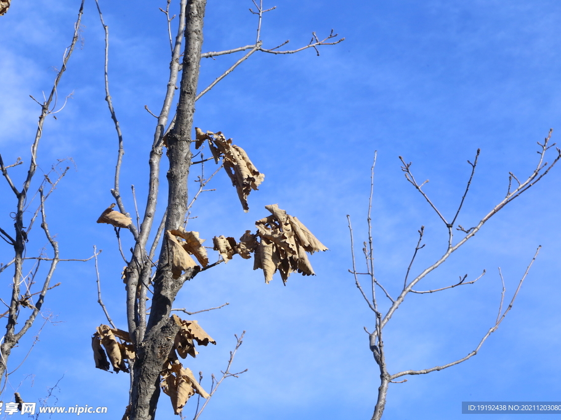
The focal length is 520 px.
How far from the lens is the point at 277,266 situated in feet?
9.21

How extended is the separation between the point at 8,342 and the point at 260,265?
3.36 m

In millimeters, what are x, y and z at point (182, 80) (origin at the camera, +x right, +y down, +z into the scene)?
(-635, -842, 3373)

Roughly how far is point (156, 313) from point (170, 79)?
1695 mm

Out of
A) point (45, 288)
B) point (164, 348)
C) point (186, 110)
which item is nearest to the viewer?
point (164, 348)

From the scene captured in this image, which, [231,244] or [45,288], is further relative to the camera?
[45,288]

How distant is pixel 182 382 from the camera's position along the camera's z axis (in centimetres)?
287

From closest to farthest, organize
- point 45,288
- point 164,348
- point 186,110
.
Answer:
point 164,348, point 186,110, point 45,288

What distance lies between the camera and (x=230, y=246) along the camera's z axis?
2.83 meters

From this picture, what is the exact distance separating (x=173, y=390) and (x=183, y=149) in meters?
1.40

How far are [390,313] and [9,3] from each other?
10.3 ft

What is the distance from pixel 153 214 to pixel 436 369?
6.57ft

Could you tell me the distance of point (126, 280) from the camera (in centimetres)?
311

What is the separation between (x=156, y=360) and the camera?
271 centimetres

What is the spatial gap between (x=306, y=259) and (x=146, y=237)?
1.05m

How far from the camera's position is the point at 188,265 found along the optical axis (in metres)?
2.65

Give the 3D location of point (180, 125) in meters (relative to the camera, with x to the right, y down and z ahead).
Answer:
(-0.62, -0.52, 3.21)

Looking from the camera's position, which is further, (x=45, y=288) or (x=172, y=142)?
(x=45, y=288)

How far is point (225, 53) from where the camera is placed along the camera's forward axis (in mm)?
3792

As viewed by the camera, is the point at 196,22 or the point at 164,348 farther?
the point at 196,22

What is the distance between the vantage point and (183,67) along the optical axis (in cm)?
341

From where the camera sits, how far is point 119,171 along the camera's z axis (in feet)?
11.9

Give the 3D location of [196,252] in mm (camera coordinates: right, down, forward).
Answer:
(-446, 226, 2769)
